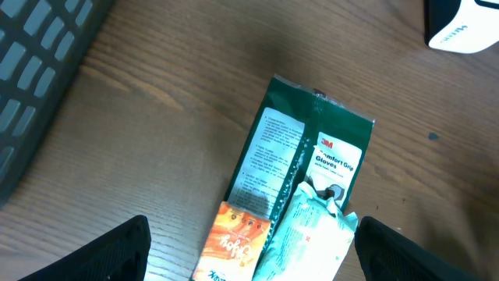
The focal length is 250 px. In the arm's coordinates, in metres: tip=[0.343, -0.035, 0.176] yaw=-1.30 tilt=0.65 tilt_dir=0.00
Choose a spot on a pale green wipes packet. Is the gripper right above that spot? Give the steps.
Pale green wipes packet: at (304, 257)
Going straight down, the gripper lands at: (216, 199)
Error right in the image ≈ 0.084 m
Error up in the image ≈ -0.053 m
Image right, in the arm's axes = (cos(yaw), sin(yaw)) = (cos(-1.30), sin(-1.30)) = (0.267, -0.964)
Image up, in the arm's axes = (-sin(yaw), cos(yaw)) = (0.964, 0.267)
Move = error right × image right + error up × image up = 0.084 × (0.267, -0.964) + (-0.053) × (0.964, 0.267) = (-0.029, -0.095) m
Target = tip + move = (0.343, -0.035) + (-0.029, -0.095) = (0.314, -0.130) m
Length of the move = √((-0.029)² + (-0.095)²) = 0.099 m
Lined up (within 0.02 m)? 0.099 ≥ 0.02, so no
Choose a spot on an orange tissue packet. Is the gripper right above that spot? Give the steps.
Orange tissue packet: at (232, 248)
Going straight down, the gripper lands at: (216, 199)
Error right in the image ≈ 0.013 m
Error up in the image ≈ -0.042 m
Image right, in the arm's axes = (cos(yaw), sin(yaw)) = (cos(-1.30), sin(-1.30)) = (0.267, -0.964)
Image up, in the arm's axes = (-sin(yaw), cos(yaw)) = (0.964, 0.267)
Move = error right × image right + error up × image up = 0.013 × (0.267, -0.964) + (-0.042) × (0.964, 0.267) = (-0.037, -0.024) m
Target = tip + move = (0.343, -0.035) + (-0.037, -0.024) = (0.306, -0.059) m
Length of the move = √((-0.037)² + (-0.024)²) = 0.044 m
Lined up (within 0.02 m)? 0.044 ≥ 0.02, so no
